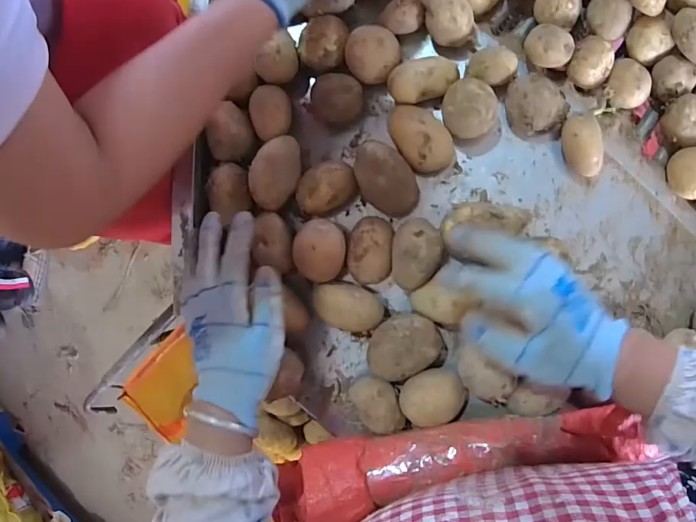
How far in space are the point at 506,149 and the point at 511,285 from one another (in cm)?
19.3

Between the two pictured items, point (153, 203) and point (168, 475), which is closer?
point (168, 475)

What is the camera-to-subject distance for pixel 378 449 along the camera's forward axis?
39.7cm

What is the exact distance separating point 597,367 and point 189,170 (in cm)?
39.5

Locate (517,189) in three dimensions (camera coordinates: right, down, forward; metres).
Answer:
(0.167, -0.071, 0.438)

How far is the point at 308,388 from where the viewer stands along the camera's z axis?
473mm

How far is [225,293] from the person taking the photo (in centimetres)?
36.4

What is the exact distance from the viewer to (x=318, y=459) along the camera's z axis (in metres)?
0.40

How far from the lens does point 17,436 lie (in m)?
1.27

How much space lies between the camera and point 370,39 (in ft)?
1.36

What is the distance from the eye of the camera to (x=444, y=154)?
1.380 ft

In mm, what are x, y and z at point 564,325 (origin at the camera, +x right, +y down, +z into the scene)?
(145, 45, 290)

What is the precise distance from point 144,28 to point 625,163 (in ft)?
1.58

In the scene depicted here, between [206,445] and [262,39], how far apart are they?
30.4cm

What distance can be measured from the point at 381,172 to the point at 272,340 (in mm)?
173

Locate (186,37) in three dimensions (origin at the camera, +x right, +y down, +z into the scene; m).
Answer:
(-0.112, -0.149, 0.278)

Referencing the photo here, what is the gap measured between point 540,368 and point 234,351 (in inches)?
8.89

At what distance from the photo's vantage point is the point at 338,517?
0.37 m

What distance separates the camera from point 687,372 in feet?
0.83
